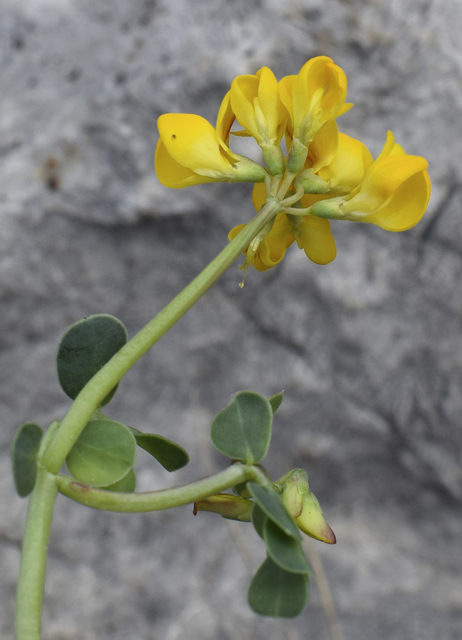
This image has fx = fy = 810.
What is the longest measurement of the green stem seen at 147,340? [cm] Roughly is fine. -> It measures roughly 3 centimeters.
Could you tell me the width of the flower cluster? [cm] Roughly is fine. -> 3 centimeters
